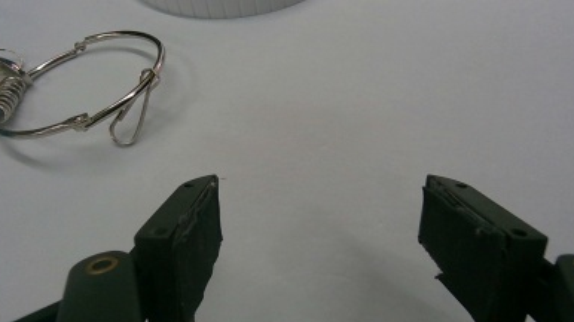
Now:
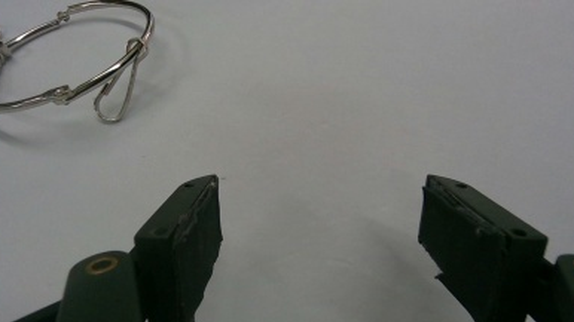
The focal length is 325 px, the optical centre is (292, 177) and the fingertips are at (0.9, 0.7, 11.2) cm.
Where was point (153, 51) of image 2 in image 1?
[164, 79]
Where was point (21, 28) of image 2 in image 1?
[41, 58]
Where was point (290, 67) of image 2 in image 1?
[292, 90]
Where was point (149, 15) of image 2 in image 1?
[160, 45]
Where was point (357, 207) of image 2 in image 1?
[356, 215]
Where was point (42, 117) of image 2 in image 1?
[62, 142]
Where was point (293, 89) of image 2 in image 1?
[295, 111]
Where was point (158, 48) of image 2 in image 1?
[168, 75]
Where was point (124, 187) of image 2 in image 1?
[137, 207]
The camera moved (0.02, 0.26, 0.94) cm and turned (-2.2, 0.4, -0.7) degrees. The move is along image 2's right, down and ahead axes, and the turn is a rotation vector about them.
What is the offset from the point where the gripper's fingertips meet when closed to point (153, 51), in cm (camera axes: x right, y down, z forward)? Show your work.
In image 1: (164, 79)
Lens distortion: small
With the camera's turn undone = (164, 79) rotated by (2.2, -0.4, 0.7) degrees = (161, 63)
Disparity in y = 63 - 51 = 12 px
Pixels from centre = 63 - 177 = -114 px
Depth = (focal length * move down - pixels from centre * move ahead) / disparity = (325 * 0.26 - (-114) * 0.94) / 12 = (84.5 - (-107.16)) / 12 = 191.66 / 12 = 16.0 cm
Right of the camera = (x - centre x) * depth / focal length = (153 - 292) * 16.0 / 325 = -6.8 cm
Down from the camera = (y - centre y) * depth / focal length = (51 - 177) * 16.0 / 325 = -6.2 cm
From the fingertips = (right, down, depth) - fingertips = (-6.8, -6.2, 16.0) - (0.9, 0.7, 11.2) = (-7.7, -6.9, 4.8) cm
Between the fingers? no
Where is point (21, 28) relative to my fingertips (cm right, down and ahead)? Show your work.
In image 1: (41, 58)
Lens distortion: small
With the camera's turn undone = (41, 58) rotated by (2.2, -0.4, 0.7) degrees = (35, 40)
Disparity in x = 35 - 21 = 14 px
Pixels from centre = 35 - 292 = -257 px
Depth = (focal length * move right - pixels from centre * move ahead) / disparity = (325 * 0.02 - (-257) * 0.94) / 14 = (6.5 - (-241.58)) / 14 = 248.08 / 14 = 17.7 cm
Right of the camera ≈ -14.9 cm
Down from the camera ≈ -8.2 cm
From the fingertips = (right, down, depth) - fingertips = (-14.9, -8.2, 17.7) - (0.9, 0.7, 11.2) = (-15.8, -8.9, 6.5) cm
Between the fingers? no
